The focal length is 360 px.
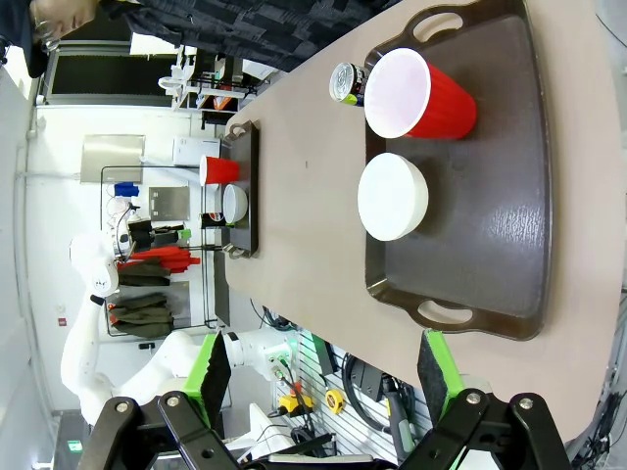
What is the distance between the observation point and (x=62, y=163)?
11.630 feet

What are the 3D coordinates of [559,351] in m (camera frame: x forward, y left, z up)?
(0.297, -0.250, -0.112)

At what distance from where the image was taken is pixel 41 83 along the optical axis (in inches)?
128.02

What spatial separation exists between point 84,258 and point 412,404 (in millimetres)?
864

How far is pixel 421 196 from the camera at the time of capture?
41.1 centimetres

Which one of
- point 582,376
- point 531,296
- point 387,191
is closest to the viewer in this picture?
point 582,376

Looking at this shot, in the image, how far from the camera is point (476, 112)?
0.376m

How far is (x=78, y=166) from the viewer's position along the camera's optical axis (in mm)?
3669

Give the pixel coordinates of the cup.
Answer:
(417, 95)

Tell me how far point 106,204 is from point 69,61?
211.0cm

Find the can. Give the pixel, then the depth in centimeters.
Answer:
[348,82], 47.1 centimeters

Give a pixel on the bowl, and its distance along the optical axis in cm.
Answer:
(393,197), 43.3 cm

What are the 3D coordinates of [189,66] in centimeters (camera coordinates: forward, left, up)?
(291.2, 120.9, 166.0)

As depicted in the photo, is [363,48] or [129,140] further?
[129,140]

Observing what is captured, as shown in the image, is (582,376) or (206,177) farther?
(206,177)

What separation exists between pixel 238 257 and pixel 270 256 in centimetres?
22.0

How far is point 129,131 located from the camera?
4.001 m

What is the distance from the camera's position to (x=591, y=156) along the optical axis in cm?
26.2

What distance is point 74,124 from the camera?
3597 mm

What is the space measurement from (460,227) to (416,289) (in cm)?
11.3
